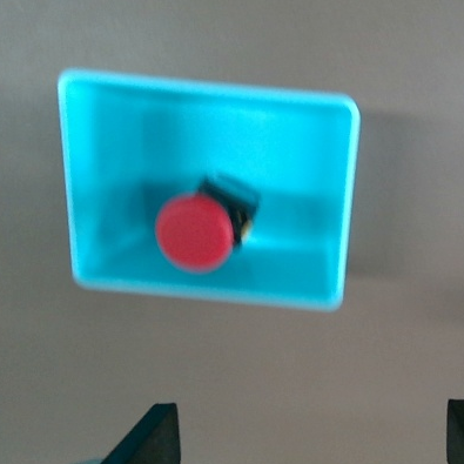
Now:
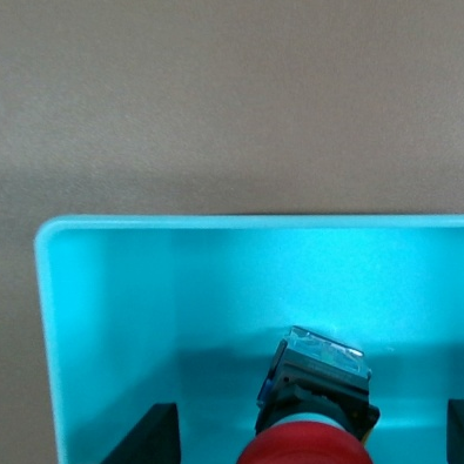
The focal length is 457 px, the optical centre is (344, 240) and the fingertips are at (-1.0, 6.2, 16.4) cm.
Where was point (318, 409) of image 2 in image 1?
[209, 198]
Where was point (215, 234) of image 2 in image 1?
[170, 103]
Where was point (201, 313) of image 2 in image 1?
[159, 156]
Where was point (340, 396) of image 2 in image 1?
[229, 201]
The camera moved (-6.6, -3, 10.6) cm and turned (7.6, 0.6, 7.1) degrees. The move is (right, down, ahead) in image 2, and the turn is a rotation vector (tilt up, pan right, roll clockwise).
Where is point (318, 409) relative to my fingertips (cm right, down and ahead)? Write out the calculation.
Match in image 1: (209, 198)
Lens distortion: small
Corrected for the turn = (209, 198) rotated by (-7.6, -0.6, -7.1) degrees = (204, 276)
Disparity in y = 276 − 409 = -133 px
Pixels from centre = 276 − 240 = 36 px
Depth = (focal length × move down − pixels from centre × move ahead) ÷ disparity = (457 × (-3) − 36 × 10.6) ÷ (-133) = (-1371 − 381.6) ÷ (-133) = -1752.6 ÷ (-133) = 13.2 cm
Right of the camera = (x − centre x) × depth ÷ focal length = (318 − 344) × 13.2 ÷ 457 = -0.8 cm
Down from the camera = (y − centre y) × depth ÷ focal length = (409 − 240) × 13.2 ÷ 457 = 4.9 cm
From the fingertips = (right, down, depth) − fingertips = (-0.8, 4.9, 13.2) − (-1.0, 6.2, 16.4) = (0.2, -1.3, -3.2) cm
Between the fingers? maybe
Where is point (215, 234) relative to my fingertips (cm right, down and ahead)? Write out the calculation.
Match in image 1: (170, 103)
Lens distortion: small
Corrected for the turn = (170, 103) rotated by (-7.6, -0.6, -7.1) degrees = (158, 188)
Disparity in x = 158 − 215 = -57 px
Pixels from centre = 158 − 344 = -186 px
Depth = (focal length × move right − pixels from centre × move ahead) ÷ disparity = (457 × (-6.6) − (-186) × 10.6) ÷ (-57) = (-3016.2 − (-1971.6)) ÷ (-57) = -1044.6 ÷ (-57) = 18.3 cm
Right of the camera = (x − centre x) × depth ÷ focal length = (215 − 344) × 18.3 ÷ 457 = -5.2 cm
Down from the camera = (y − centre y) × depth ÷ focal length = (234 − 240) × 18.3 ÷ 457 = -0.2 cm
From the fingertips = (right, down, depth) − fingertips = (-5.2, -0.2, 18.3) − (-1.0, 6.2, 16.4) = (-4.2, -6.4, 1.9) cm
Between the fingers? no
